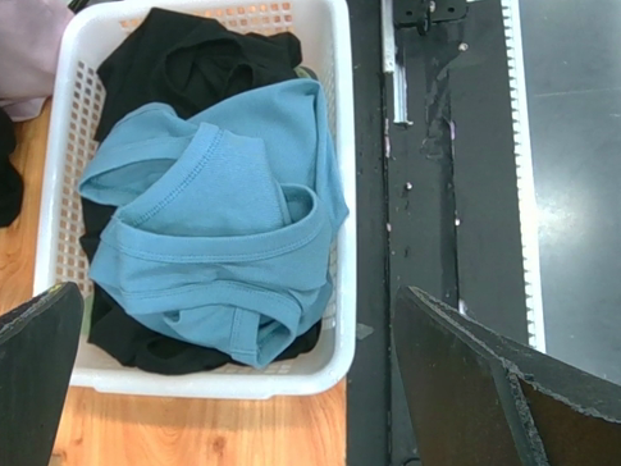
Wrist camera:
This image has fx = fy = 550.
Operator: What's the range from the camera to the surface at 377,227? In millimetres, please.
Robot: 539 millimetres.
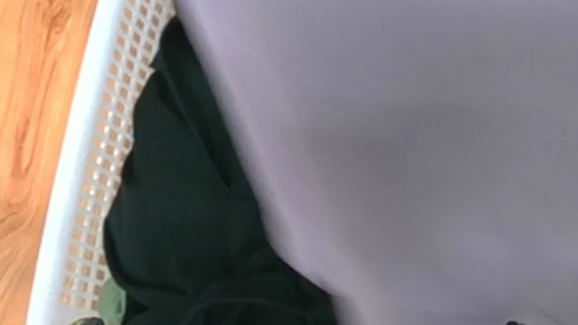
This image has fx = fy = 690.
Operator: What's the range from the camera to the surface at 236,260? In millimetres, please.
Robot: 361 millimetres.
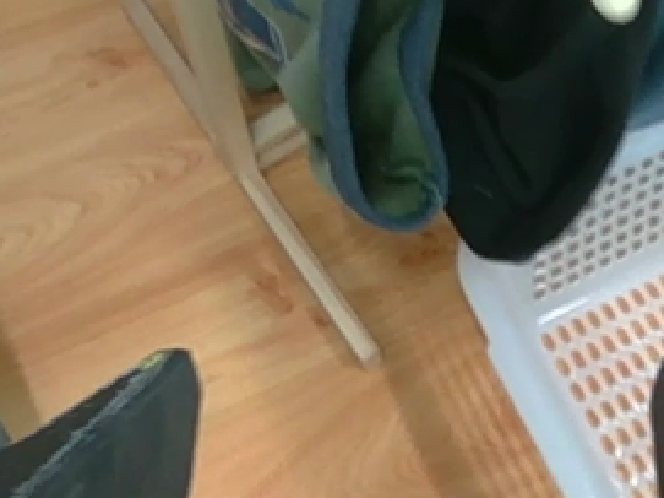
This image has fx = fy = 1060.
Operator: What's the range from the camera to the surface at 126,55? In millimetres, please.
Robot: 656 millimetres.
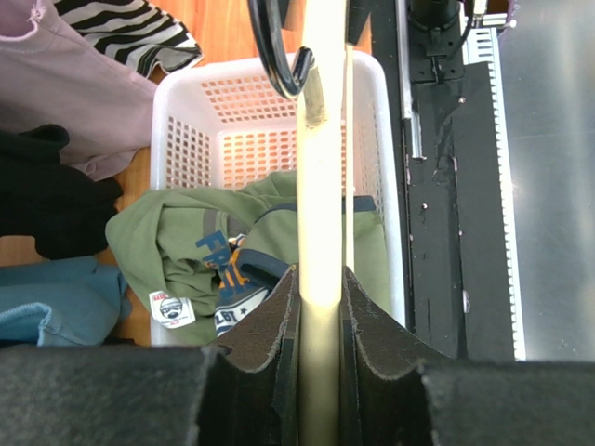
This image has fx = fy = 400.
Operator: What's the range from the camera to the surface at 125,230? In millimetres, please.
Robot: 409 millimetres.
